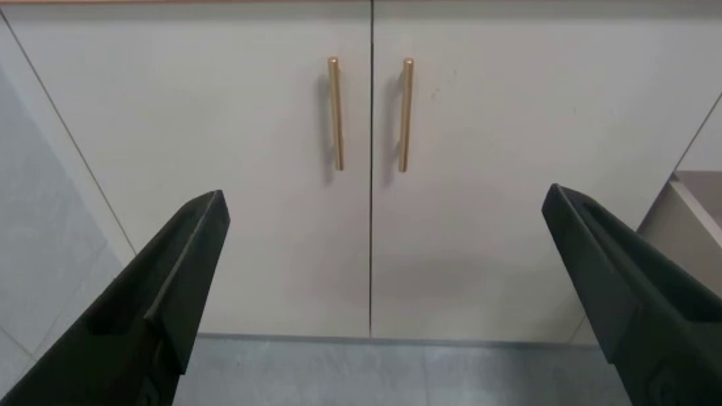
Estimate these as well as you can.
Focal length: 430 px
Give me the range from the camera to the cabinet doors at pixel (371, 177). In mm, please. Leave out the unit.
569

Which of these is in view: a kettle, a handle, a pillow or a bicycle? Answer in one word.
Handle

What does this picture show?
A gripper's two dark jaws are in front of a pale cabinet with a pair of closed doors, above a grey floor.

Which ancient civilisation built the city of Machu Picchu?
The Inca built Machu Picchu.

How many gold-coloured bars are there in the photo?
There are two gold-coloured bars.

